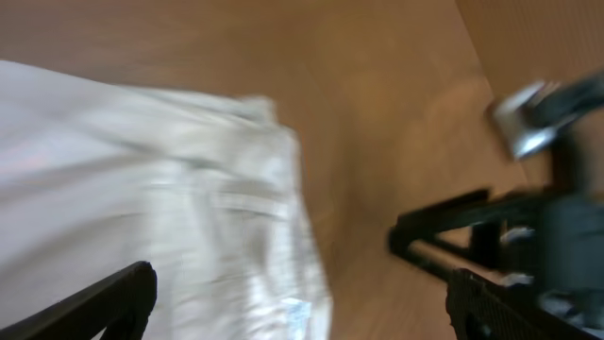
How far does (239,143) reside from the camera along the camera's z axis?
0.300 m

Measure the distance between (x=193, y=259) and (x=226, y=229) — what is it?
37mm

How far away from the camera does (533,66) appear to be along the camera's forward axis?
1.979ft

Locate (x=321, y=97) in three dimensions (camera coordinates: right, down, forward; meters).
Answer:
(0.021, -0.086, 0.363)

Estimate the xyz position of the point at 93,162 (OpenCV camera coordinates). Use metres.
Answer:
(-0.161, -0.006, 0.232)

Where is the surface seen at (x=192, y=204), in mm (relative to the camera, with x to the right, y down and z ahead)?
(-97, 29, 269)

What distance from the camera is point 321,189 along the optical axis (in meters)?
0.348

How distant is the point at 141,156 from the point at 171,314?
13.2cm

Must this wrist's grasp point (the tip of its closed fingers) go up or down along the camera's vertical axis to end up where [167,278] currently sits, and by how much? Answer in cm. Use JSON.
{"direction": "down", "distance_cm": 5.5}

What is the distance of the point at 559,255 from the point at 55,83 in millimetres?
330

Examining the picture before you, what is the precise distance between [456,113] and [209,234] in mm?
458

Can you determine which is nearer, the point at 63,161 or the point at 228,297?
the point at 63,161

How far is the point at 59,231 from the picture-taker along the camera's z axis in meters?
0.216

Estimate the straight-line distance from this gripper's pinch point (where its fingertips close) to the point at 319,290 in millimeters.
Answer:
254

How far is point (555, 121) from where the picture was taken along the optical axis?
0.584 ft

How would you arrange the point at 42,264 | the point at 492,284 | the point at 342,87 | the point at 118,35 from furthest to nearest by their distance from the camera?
the point at 342,87
the point at 118,35
the point at 42,264
the point at 492,284

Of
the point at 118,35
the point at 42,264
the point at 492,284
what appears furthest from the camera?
the point at 118,35

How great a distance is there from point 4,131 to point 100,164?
0.193 feet

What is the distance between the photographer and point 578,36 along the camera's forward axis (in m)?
0.536

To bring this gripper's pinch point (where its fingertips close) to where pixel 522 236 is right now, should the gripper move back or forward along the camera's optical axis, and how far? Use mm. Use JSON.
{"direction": "forward", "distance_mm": 54}

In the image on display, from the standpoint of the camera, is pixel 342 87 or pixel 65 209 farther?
pixel 342 87

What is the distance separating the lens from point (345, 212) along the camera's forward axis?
364 millimetres

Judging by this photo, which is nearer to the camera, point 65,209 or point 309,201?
point 65,209

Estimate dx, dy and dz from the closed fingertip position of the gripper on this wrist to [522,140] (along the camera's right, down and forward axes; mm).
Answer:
(139, -53, 97)

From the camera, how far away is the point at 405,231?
176mm

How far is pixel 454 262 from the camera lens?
24.5cm

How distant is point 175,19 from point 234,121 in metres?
0.106
